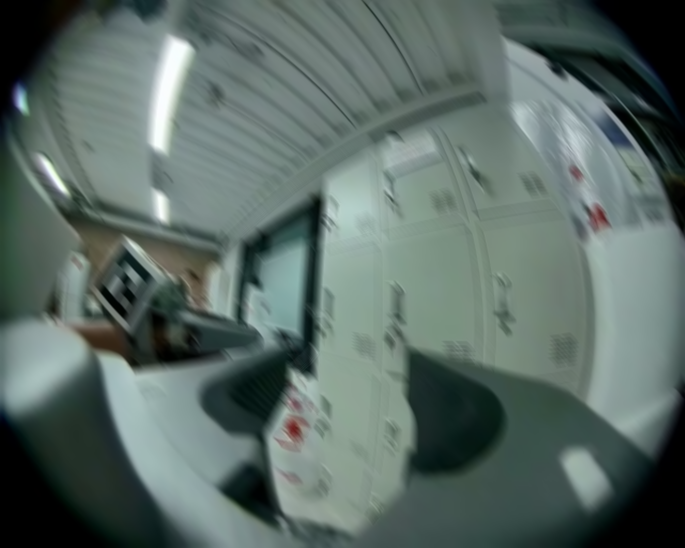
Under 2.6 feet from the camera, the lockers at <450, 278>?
yes
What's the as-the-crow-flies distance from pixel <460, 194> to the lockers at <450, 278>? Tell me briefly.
About 0.9 feet, straight-line.
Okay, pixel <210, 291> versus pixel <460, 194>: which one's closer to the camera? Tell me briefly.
Pretty sure it's pixel <460, 194>.
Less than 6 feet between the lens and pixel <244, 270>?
no
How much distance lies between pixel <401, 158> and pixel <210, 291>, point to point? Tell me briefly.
That's roughly 14.1 feet.
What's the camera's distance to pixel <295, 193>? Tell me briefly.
Estimated at 6.6 feet.
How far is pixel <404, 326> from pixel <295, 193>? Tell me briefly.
Somewhere around 7.1 feet.
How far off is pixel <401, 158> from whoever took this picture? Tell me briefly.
About 1.8 feet from the camera.
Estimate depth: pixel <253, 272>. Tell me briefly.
Depth: 9.5 feet.
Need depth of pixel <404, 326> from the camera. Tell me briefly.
Roughly 1.5 feet from the viewpoint.
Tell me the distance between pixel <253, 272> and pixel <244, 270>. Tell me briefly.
It's about 2.1 feet.
